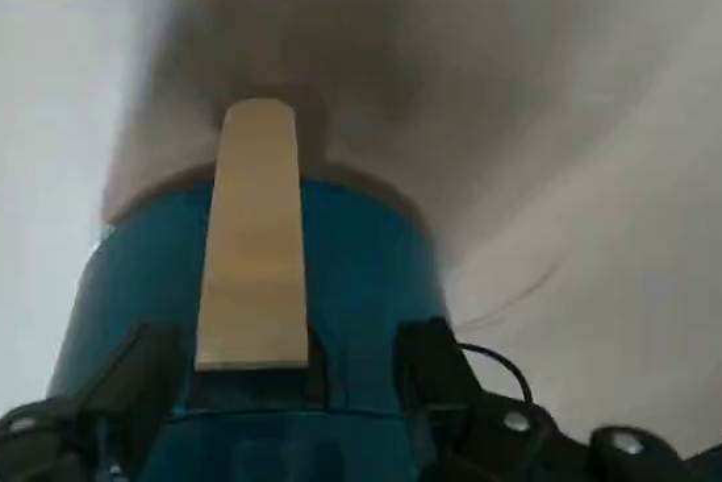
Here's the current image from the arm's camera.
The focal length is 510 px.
how wide the pale handle at column 251, row 237 is in cm? Leave out the unit.
=> 3.4
please estimate depth for the pale handle at column 251, row 237
(in cm) Leave out the unit.
=> 17.9
